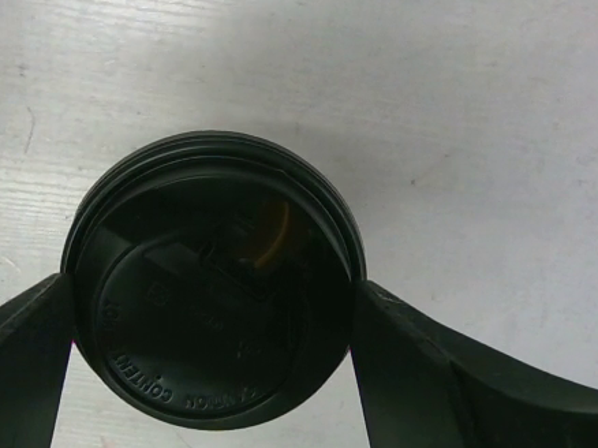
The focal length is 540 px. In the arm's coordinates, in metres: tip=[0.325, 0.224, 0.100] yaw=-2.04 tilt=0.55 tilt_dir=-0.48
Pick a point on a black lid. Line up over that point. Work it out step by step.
Black lid: at (213, 254)
Where the gripper would land: (210, 289)
Offset right in the image ≈ 0.000 m
Offset up in the image ≈ 0.013 m
Image right, in the arm's axes = (cos(yaw), sin(yaw)) = (cos(-2.04), sin(-2.04)) = (-0.452, -0.892)
Image up, in the arm's axes = (-sin(yaw), cos(yaw)) = (0.892, -0.452)
Move = offset right * image right + offset up * image up = 0.000 * (-0.452, -0.892) + 0.013 * (0.892, -0.452) = (0.012, -0.006) m
Goal = tip + move = (0.325, 0.224) + (0.012, -0.006) = (0.337, 0.218) m
Length of the move = sqrt(0.012^2 + (-0.006)^2) = 0.013 m
Lined up before the move (within 0.02 m)? 0.013 < 0.02, so yes
